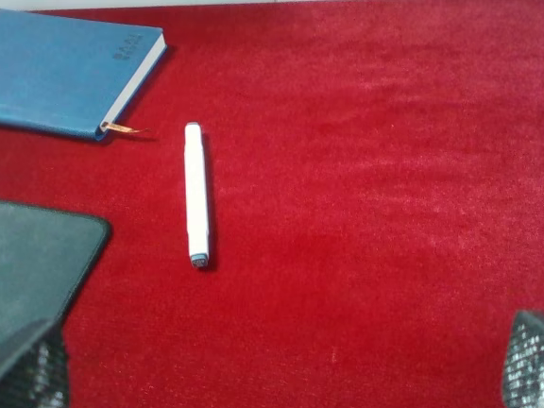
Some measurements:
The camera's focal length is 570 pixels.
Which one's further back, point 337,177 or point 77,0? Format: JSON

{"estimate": "point 77,0"}

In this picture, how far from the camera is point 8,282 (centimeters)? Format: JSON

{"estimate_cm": 44.0}

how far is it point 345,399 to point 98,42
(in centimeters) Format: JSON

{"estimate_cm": 44.1}

